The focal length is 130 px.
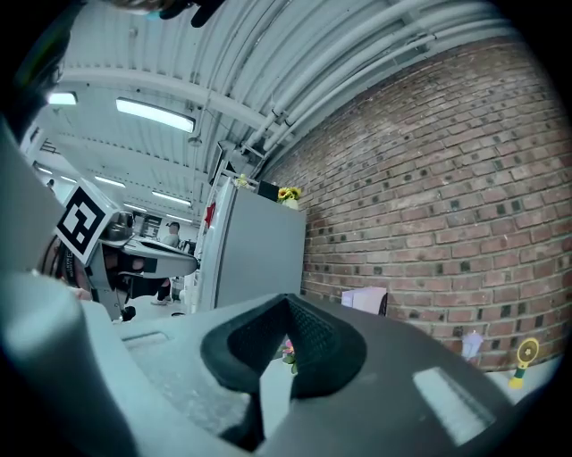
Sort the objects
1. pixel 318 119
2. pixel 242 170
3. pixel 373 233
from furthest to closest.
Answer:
1. pixel 242 170
2. pixel 318 119
3. pixel 373 233

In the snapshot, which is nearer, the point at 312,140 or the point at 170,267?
the point at 170,267

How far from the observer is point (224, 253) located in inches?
22.12

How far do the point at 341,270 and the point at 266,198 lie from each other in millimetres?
569

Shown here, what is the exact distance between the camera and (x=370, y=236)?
599mm

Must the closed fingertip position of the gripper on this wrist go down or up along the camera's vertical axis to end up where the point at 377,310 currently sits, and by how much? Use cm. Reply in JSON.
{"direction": "down", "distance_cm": 25.5}

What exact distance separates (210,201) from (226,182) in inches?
20.82

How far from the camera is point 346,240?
706 millimetres

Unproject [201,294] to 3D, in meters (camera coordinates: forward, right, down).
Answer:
(0.521, -0.387, 0.311)

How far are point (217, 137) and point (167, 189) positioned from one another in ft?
9.965

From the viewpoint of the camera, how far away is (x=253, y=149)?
1623 mm

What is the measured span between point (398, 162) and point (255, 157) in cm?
185.9

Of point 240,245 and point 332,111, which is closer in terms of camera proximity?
point 240,245

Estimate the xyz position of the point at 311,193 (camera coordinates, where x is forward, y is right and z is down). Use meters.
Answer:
(1.040, 0.200, -0.270)

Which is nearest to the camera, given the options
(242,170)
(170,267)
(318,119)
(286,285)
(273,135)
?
(170,267)

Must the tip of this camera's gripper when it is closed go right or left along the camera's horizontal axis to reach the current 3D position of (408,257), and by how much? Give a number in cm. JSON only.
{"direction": "right", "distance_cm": 51.2}

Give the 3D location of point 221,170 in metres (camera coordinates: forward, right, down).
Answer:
(1.125, -0.599, -0.521)

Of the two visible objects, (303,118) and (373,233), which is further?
(303,118)

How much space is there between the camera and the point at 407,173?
0.494 meters

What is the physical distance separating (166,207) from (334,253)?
5.430m

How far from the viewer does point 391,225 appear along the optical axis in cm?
52.6

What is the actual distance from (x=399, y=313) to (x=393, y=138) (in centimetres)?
88.1

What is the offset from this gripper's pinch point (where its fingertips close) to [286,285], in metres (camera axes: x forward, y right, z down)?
(0.631, 0.009, 0.279)

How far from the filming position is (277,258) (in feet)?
2.384

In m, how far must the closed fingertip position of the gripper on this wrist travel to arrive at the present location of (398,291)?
0.613

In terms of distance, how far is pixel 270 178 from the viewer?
6.015 feet

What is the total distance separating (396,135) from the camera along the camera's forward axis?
546 mm
